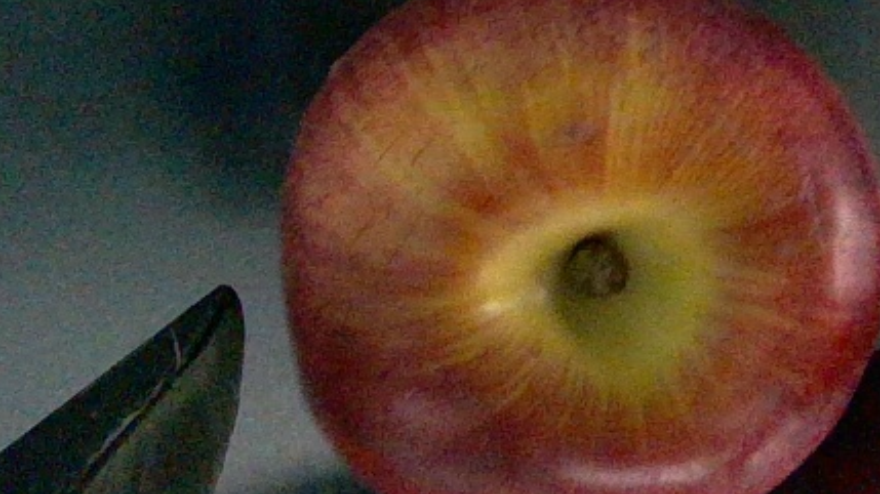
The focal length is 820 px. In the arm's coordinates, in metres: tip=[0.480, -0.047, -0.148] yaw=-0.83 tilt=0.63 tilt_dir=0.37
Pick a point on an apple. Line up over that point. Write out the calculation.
Apple: at (583, 253)
Where the gripper would land: (575, 321)
Error right in the picture ≈ -0.003 m
Error up in the picture ≈ 0.009 m
Picture right, in the arm's axes = (cos(yaw), sin(yaw)) = (cos(-0.83), sin(-0.83)) = (0.675, -0.738)
Picture up, in the arm's axes = (-sin(yaw), cos(yaw)) = (0.738, 0.675)
Move = error right * picture right + error up * picture up = -0.003 * (0.675, -0.738) + 0.009 * (0.738, 0.675) = (0.005, 0.008) m
Target = tip + move = (0.480, -0.047) + (0.005, 0.008) = (0.485, -0.039) m
Distance to move = sqrt(0.005^2 + 0.008^2) = 0.009 m
Already lined up (within 0.02 m)? 0.009 < 0.02, so yes
